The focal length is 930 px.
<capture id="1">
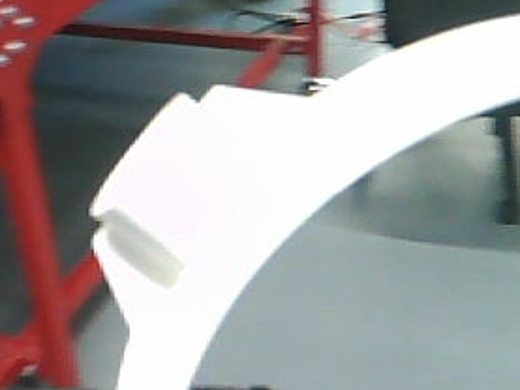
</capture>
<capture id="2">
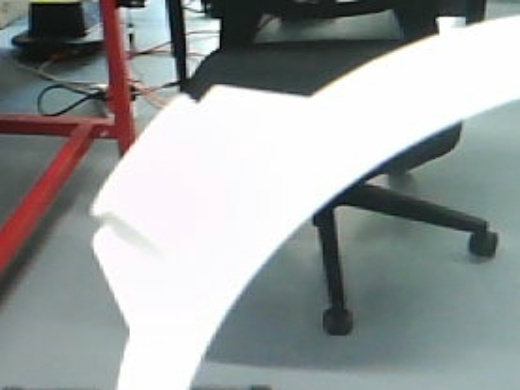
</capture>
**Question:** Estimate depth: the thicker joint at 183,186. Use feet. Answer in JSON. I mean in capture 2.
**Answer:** {"value_ft": 0.7}

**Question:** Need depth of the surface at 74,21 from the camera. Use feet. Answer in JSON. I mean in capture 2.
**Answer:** {"value_ft": 9.2}

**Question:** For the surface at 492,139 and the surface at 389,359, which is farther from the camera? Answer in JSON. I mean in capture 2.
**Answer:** {"value": "surface at 492,139"}

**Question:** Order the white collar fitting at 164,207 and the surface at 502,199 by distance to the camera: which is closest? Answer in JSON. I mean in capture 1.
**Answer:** {"value": "white collar fitting at 164,207"}

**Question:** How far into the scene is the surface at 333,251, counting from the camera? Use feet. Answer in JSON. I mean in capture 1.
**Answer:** {"value_ft": 6.3}

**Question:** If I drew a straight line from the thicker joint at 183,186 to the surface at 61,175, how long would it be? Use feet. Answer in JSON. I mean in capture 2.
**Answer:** {"value_ft": 6.1}

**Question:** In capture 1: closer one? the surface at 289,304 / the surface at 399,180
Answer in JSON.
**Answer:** {"value": "surface at 289,304"}

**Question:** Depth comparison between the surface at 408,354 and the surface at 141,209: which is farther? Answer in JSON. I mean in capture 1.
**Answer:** {"value": "surface at 408,354"}

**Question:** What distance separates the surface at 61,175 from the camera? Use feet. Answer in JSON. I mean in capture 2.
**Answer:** {"value_ft": 6.6}

